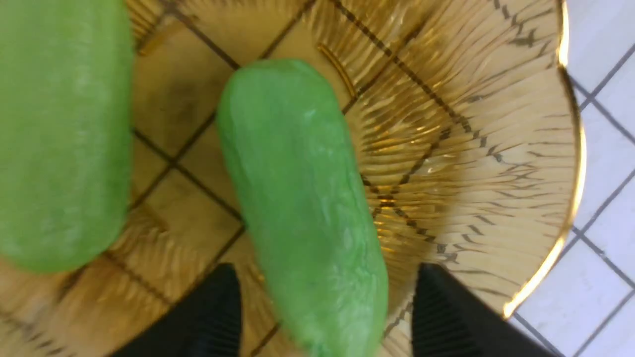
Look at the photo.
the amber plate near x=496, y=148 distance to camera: 20cm
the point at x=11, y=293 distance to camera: 18cm
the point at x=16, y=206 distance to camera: 14cm
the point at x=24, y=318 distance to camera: 18cm
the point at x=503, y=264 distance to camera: 20cm
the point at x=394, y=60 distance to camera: 19cm
